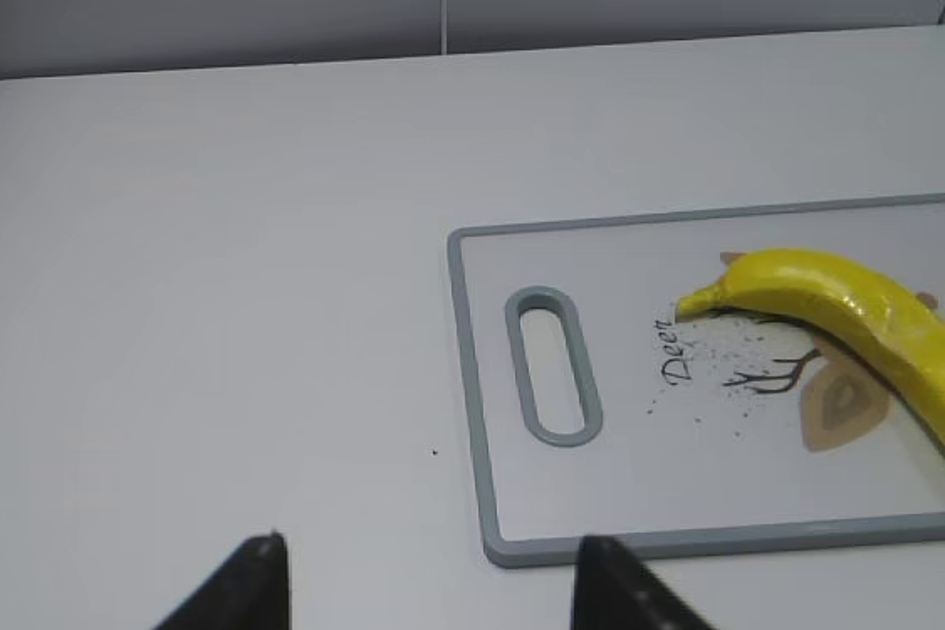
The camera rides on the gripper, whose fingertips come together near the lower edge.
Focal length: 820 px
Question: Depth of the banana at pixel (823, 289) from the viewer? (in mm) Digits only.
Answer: 436

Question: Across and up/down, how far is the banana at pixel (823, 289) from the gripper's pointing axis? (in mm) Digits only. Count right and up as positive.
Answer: [+209, -36]

